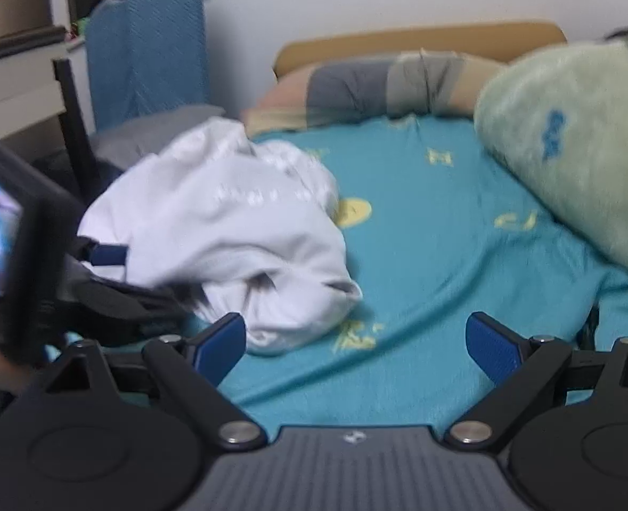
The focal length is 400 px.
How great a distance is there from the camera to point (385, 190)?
0.449m

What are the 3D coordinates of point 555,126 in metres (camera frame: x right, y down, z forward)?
(0.230, -0.121, 0.314)

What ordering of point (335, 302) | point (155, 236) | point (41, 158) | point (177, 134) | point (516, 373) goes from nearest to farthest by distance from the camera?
point (516, 373), point (335, 302), point (155, 236), point (177, 134), point (41, 158)

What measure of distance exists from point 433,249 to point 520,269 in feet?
0.256

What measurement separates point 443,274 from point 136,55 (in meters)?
1.321

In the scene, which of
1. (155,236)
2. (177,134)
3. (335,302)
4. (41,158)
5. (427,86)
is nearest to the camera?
(335,302)

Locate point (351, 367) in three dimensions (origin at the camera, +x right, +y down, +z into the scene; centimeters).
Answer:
(2.1, 6.8, 23.2)

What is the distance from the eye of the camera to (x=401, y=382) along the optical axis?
0.706 feet

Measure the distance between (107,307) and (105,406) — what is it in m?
0.162

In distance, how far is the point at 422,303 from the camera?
267 millimetres

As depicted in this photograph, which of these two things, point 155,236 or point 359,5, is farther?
point 359,5

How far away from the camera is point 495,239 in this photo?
12.88 inches

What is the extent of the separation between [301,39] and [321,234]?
1050 millimetres

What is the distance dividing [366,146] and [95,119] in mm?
1358

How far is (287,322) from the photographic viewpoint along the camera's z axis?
24.5cm

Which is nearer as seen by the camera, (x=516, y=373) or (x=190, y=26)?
(x=516, y=373)

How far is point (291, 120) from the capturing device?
29.63 inches

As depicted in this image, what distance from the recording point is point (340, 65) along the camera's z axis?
767mm

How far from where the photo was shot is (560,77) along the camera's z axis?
1.015 feet

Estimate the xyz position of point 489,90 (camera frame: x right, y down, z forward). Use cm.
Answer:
(21.4, -20.2, 42.2)

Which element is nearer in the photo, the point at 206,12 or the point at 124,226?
the point at 124,226

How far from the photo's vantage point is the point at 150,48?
1107mm
